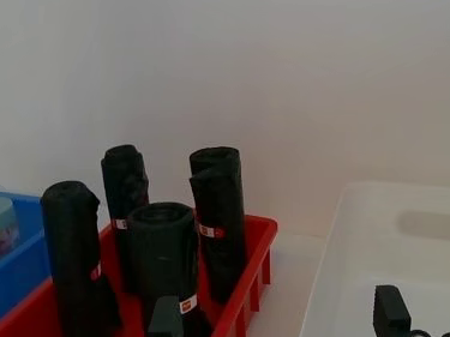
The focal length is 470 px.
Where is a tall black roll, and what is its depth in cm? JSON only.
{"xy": [163, 233], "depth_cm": 32.3}
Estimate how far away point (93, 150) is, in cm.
66.8
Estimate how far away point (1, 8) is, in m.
0.622
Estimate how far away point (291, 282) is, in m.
0.524
